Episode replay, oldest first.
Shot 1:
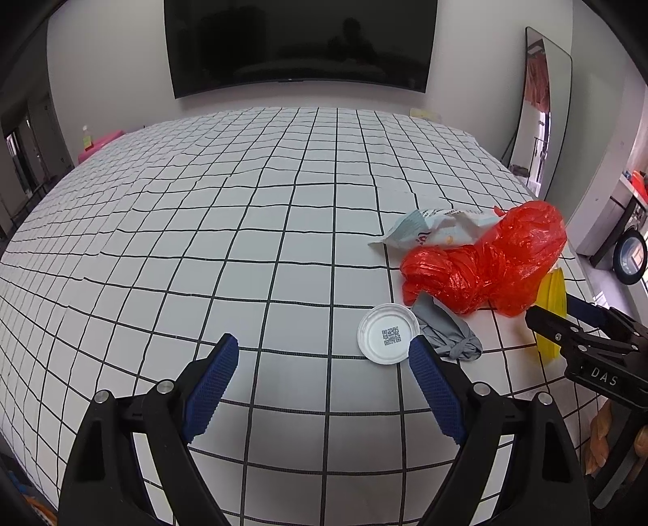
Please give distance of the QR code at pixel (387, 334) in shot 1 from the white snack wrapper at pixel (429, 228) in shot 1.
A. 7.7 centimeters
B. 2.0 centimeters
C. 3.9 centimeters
A
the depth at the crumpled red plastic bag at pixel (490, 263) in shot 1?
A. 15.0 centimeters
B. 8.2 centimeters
A
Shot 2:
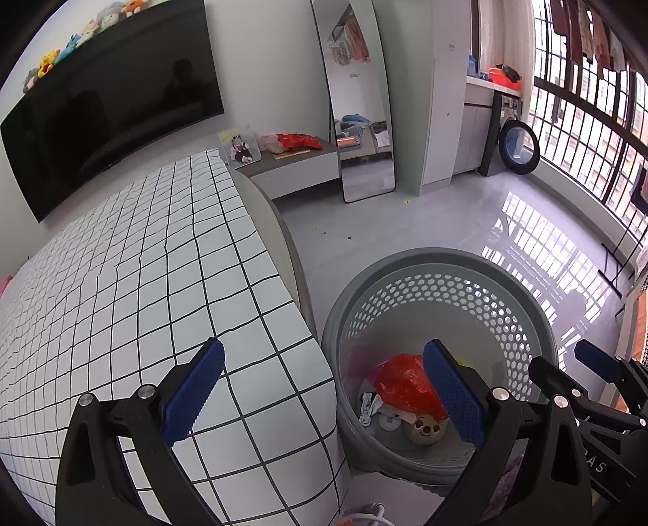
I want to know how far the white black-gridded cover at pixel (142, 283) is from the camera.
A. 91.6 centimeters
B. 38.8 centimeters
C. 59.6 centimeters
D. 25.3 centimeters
D
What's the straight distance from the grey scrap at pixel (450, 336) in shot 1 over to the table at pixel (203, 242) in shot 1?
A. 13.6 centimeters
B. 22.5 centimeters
B
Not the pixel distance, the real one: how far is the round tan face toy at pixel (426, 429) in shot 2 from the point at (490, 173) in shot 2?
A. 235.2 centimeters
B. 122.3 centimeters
A
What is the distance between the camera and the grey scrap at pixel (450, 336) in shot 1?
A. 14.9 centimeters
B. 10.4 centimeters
A
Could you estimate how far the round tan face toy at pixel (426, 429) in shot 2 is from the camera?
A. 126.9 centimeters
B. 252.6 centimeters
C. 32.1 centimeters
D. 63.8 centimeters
C
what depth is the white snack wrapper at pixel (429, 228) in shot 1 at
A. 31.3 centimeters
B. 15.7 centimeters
B
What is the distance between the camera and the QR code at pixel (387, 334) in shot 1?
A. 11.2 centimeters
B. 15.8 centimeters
B
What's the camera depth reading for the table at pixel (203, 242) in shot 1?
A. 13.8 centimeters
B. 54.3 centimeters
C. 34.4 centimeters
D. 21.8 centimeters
D
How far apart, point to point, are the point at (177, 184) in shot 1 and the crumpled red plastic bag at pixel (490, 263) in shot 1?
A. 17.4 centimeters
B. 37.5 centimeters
B
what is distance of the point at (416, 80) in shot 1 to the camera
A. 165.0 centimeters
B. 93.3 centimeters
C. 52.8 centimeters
B
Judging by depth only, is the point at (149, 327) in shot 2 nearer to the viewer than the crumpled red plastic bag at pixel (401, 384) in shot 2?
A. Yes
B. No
A
